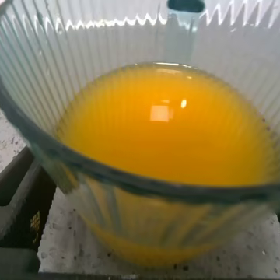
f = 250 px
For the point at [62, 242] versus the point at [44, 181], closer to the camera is the point at [44, 181].
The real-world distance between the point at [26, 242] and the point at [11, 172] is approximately 23 mm.
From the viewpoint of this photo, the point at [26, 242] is 77 mm away.
